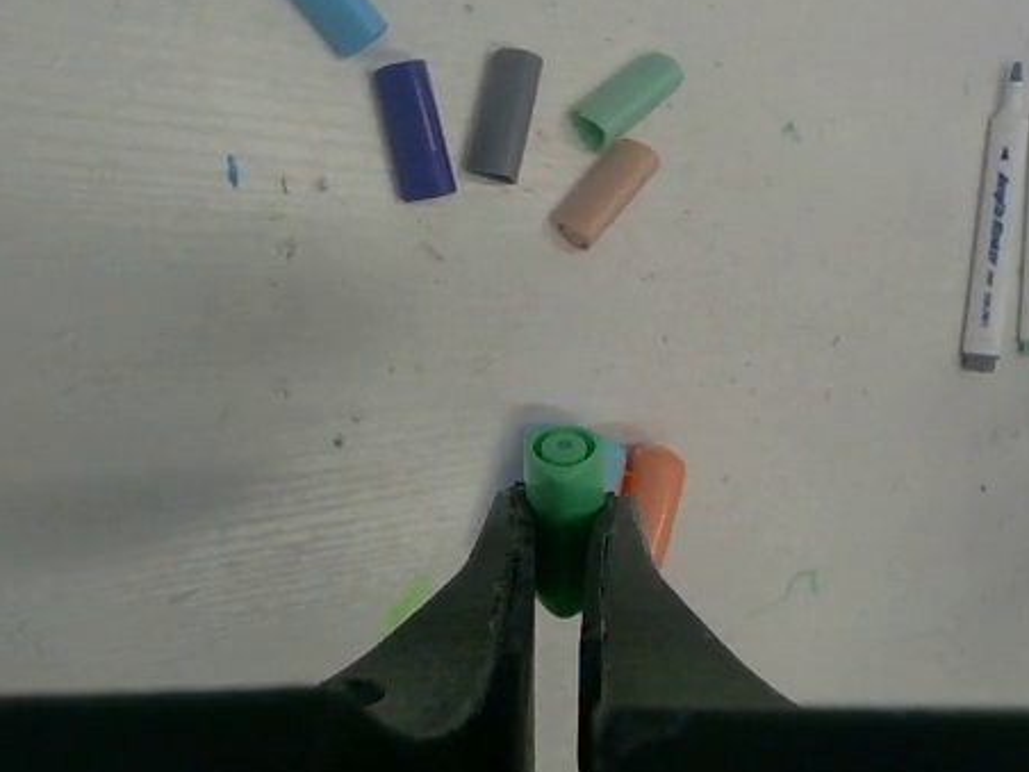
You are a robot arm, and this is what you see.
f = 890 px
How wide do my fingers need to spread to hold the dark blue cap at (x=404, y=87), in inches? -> 0.5 inches
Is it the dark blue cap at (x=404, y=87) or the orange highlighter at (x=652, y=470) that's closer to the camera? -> the dark blue cap
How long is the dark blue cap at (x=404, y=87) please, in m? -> 0.030 metres
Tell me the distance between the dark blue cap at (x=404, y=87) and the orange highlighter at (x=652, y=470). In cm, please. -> 11.2 centimetres
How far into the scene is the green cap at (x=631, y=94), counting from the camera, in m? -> 0.225 metres
